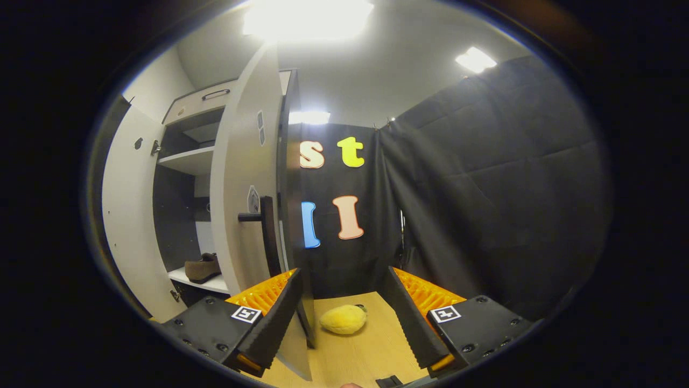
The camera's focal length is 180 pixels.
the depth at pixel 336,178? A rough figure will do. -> 111 centimetres.
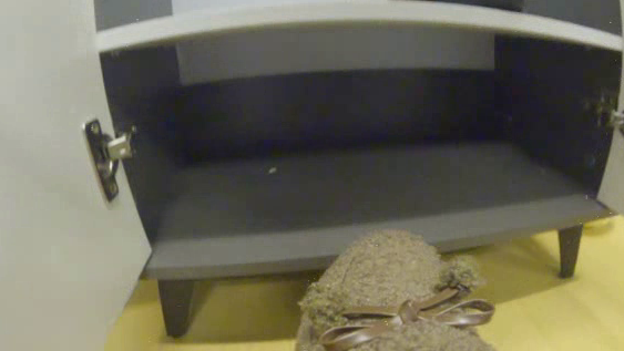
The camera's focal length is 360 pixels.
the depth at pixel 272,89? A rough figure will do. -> 46 centimetres.
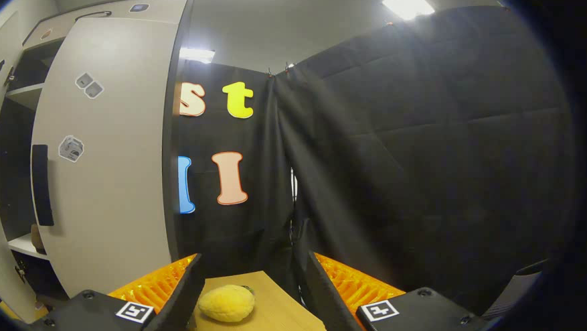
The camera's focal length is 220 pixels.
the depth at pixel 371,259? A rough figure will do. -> 77 centimetres.
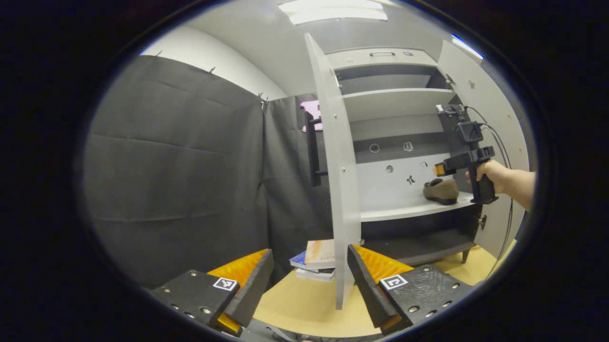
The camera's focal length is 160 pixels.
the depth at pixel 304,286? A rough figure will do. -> 43 centimetres.
